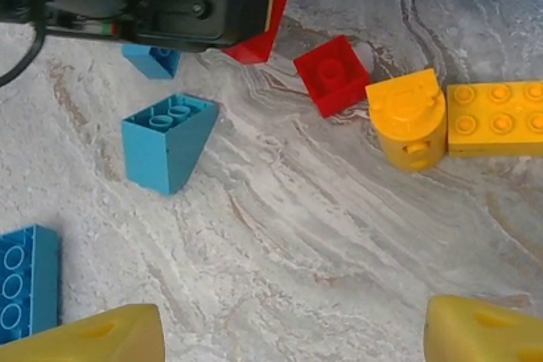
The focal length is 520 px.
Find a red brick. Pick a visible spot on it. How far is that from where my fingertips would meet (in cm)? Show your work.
Where the fingertips would meet: at (293, 324), depth ≈ 9.3 cm
Red brick: at (332, 73), depth ≈ 28.0 cm
Ahead = object depth - fingertip depth = 28.0 - 9.3 = 18.7 cm
Right of the fingertips ≈ 2.3 cm
Down from the fingertips ≈ -6.5 cm
Distance = sqrt(ahead^2 + right^2 + down^2) = sqrt(18.7^2 + 2.3^2 + (-6.5)^2) = 19.9 cm
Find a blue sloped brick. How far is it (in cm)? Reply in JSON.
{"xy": [169, 143], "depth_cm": 27.7}
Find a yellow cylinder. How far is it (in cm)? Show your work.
Pixel: (407, 119)
Opposite edges: (375, 133), (445, 114)
Apparent size = sqrt((445 - 375)^2 + (133 - 114)^2) = 73 px
Physical size ≈ 3.1 cm
Depth = focal length * physical size / apparent size = 520 * 3.1 / 73 = 22.1 cm
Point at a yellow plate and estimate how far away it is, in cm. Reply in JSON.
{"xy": [504, 119], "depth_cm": 23.9}
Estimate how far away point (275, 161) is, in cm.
28.9
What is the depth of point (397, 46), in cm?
29.6
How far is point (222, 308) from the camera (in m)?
0.264
